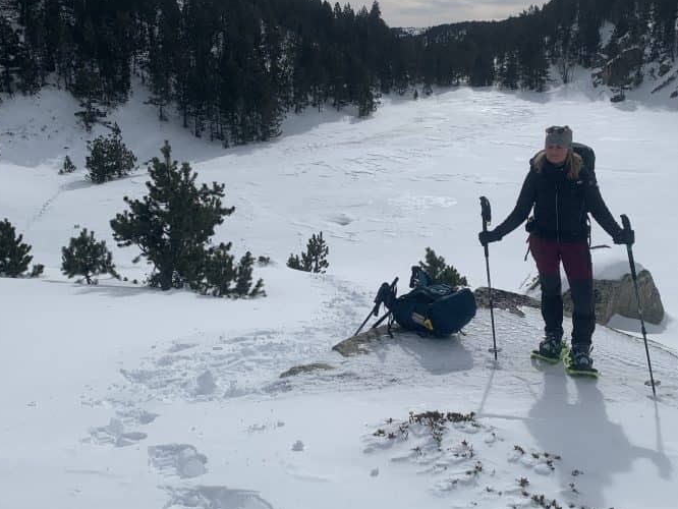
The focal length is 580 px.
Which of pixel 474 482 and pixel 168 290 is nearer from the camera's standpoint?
pixel 474 482

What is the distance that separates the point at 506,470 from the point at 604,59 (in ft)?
272

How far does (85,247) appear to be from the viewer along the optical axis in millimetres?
13918

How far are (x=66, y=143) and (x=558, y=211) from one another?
44.5 m

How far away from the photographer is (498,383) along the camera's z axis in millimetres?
5571

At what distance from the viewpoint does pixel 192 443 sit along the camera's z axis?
4.54m

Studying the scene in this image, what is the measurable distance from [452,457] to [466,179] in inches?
1243

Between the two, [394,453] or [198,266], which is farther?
[198,266]

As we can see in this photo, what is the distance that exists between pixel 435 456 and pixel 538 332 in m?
3.32

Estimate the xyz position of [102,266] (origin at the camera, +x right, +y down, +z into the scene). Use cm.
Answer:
(-566, 25, 1430)

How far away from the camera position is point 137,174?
36.4 m

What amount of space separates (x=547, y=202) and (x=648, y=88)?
237ft

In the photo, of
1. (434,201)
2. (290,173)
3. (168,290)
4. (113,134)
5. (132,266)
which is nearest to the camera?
(168,290)

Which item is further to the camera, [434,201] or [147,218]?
[434,201]

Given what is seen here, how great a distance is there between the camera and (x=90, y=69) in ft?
164

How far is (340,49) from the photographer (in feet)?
225

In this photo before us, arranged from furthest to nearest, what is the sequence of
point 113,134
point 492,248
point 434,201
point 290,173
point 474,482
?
point 113,134 > point 290,173 > point 434,201 > point 492,248 > point 474,482

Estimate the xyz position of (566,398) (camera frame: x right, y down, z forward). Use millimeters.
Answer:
(2046, 1284, 5232)

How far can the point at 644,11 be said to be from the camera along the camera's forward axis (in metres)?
73.4

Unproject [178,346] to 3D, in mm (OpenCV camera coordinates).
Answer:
(-1871, 1063, 7023)

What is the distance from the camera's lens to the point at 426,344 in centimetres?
653

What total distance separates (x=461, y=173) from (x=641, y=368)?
3051 centimetres

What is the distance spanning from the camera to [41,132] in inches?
1719
